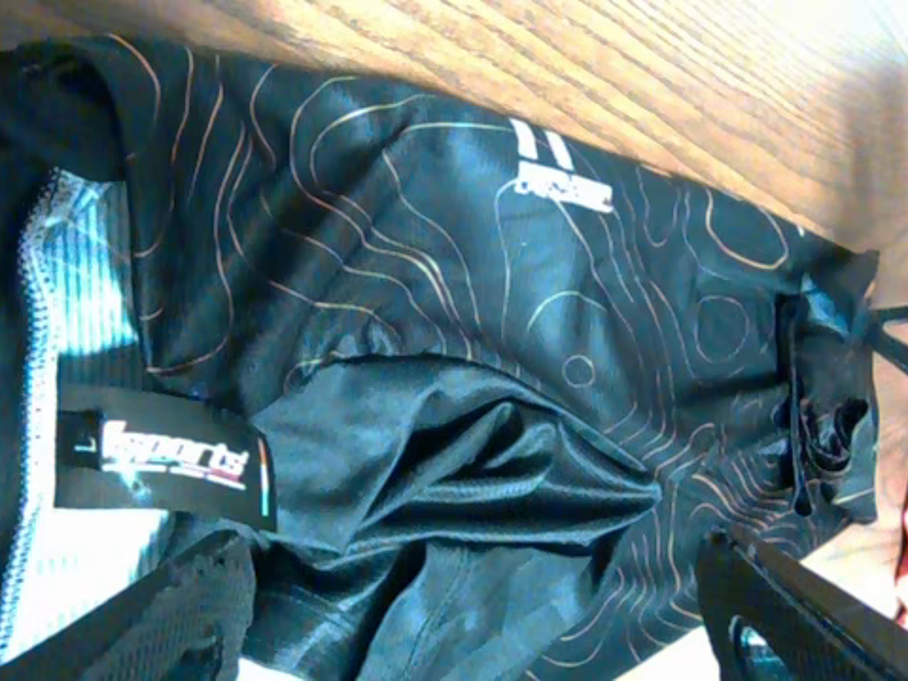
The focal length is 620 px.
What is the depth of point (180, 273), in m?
0.14
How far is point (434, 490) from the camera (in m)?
0.19
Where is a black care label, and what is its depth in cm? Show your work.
Position in the image: (154, 453)
Endpoints: (161, 508), (174, 397)
Apparent size = √((174 − 161)² + (508 − 397)²) = 112 px
True size ≈ 2.5 cm
Depth = focal length × true size ÷ apparent size = 620 × 2.5 ÷ 112 = 13.8 cm
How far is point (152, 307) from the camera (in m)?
0.13
